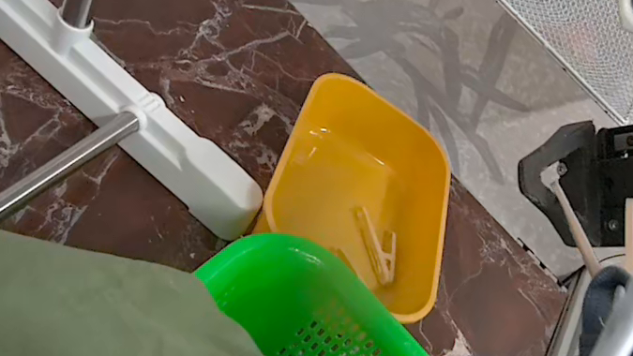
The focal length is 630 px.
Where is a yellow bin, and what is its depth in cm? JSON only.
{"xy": [360, 159], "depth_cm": 67.5}
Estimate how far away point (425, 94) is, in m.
0.832
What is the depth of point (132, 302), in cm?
32.8
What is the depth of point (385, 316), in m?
0.437
